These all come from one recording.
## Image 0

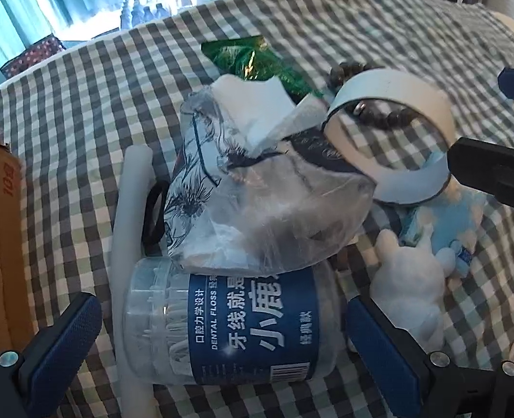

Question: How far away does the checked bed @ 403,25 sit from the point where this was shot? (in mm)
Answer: 267

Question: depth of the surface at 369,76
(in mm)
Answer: 133

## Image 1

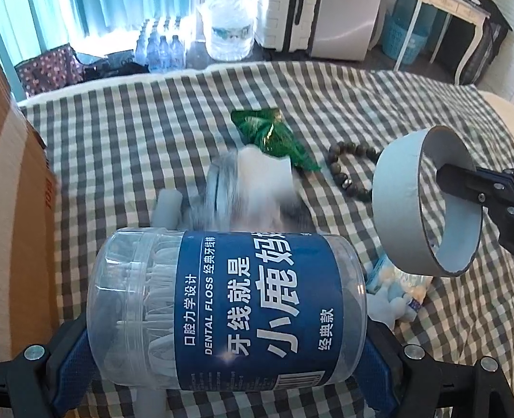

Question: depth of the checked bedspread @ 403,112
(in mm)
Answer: 359

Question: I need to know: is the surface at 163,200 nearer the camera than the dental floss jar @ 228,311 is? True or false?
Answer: False

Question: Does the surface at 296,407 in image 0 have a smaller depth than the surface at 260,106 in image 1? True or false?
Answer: True

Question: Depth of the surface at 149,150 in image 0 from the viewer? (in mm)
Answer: 188

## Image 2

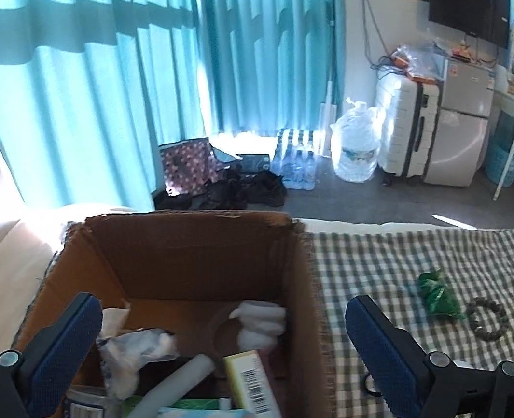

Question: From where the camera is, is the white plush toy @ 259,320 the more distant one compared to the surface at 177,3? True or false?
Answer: False

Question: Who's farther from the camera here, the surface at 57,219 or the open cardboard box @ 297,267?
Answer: surface at 57,219

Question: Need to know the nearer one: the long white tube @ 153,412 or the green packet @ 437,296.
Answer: long white tube

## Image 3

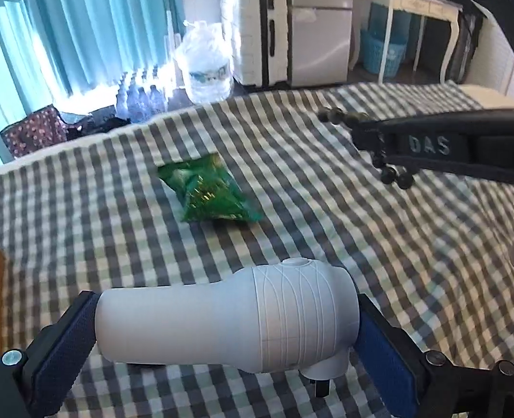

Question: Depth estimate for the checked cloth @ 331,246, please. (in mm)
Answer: 231

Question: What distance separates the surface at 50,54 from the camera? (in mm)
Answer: 1298

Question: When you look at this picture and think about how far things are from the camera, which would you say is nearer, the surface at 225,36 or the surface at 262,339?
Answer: surface at 262,339

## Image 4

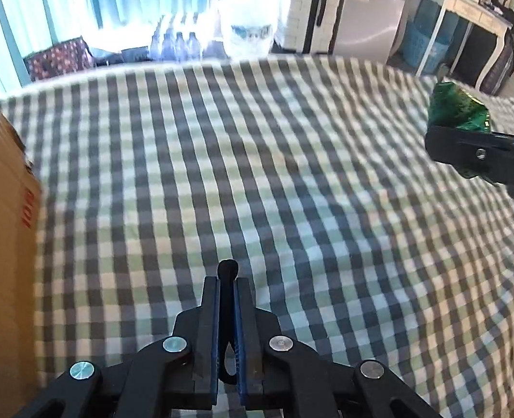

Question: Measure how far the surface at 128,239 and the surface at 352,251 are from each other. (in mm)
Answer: 144

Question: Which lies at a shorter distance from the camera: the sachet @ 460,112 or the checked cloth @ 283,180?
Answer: sachet

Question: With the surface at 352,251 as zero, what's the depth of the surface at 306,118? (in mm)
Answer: 58

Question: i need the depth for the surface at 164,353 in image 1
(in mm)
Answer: 75

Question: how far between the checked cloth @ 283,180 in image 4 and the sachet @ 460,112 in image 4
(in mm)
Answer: 130

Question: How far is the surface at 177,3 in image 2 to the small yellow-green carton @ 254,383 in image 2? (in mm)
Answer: 1731

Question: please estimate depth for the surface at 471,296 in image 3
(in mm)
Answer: 190

